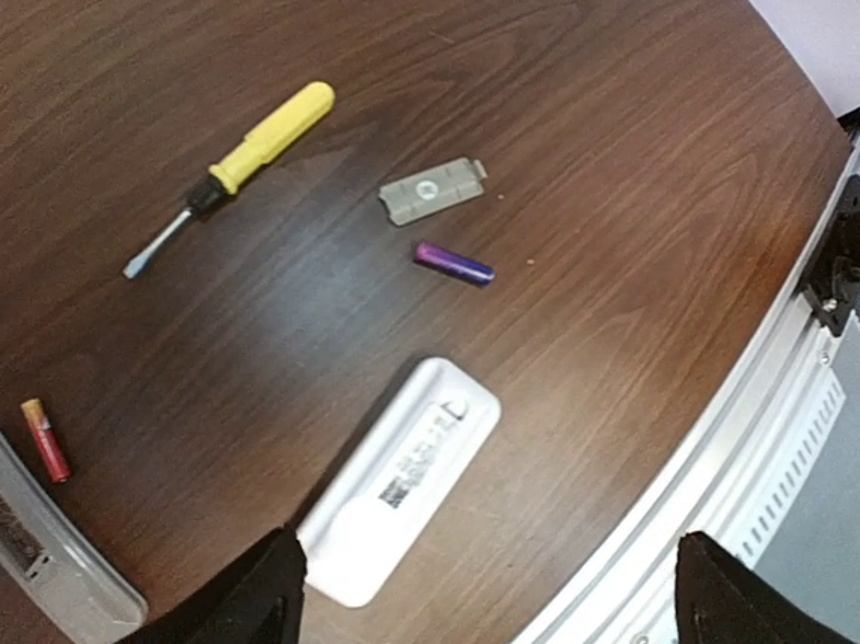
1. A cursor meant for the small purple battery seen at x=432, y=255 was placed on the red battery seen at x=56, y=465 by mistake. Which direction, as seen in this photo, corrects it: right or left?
Right
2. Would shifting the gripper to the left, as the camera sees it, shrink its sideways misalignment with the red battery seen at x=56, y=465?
Yes
